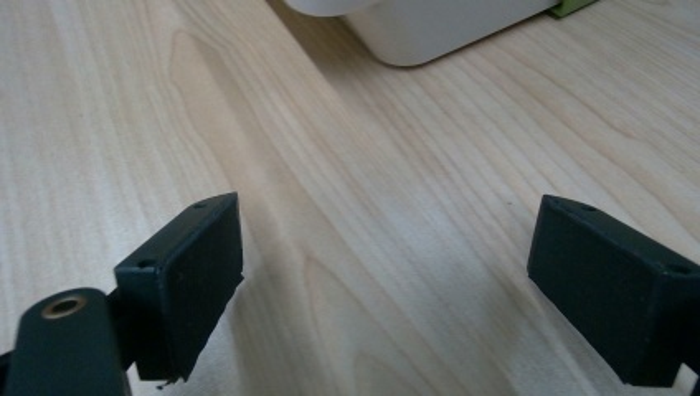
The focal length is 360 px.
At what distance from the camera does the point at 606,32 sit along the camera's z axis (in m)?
0.170

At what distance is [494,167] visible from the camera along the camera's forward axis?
0.419ft

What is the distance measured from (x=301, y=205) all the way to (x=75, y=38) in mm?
136

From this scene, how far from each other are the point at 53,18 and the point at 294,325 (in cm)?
18.3

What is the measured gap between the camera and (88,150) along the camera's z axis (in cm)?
12.8

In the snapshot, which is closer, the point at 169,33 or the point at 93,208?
the point at 93,208

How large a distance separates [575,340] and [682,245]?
0.173ft

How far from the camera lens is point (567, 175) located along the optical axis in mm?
126

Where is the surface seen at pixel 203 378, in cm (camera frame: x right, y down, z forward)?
(-3.7, 4.7, 9.2)

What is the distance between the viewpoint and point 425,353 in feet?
0.314

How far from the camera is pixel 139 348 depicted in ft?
0.207

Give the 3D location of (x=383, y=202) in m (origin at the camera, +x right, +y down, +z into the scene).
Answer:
(0.011, 0.002, 0.119)

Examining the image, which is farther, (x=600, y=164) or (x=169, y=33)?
(x=169, y=33)

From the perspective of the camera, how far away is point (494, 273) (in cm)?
10.8

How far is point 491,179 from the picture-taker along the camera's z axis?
0.410 feet

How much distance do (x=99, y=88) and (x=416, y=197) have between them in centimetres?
13.3

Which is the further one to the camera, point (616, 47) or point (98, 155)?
point (616, 47)

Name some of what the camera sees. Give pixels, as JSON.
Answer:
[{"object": "green lid", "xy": [578, 4]}]
